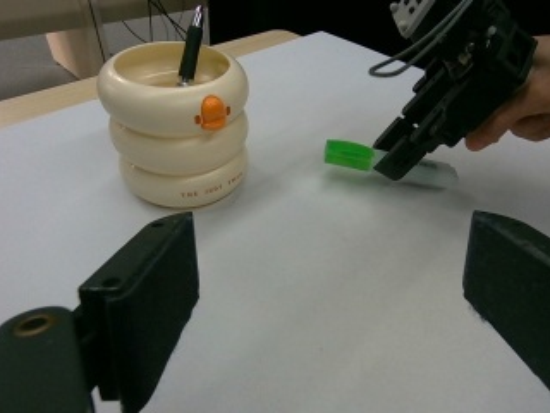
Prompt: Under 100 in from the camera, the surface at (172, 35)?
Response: Yes

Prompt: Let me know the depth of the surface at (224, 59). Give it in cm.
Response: About 28.0 cm

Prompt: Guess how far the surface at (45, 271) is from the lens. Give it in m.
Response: About 0.251 m

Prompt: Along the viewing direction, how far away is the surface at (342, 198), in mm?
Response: About 319 mm

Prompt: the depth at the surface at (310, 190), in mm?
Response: About 325 mm

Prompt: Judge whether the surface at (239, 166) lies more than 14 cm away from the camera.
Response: Yes

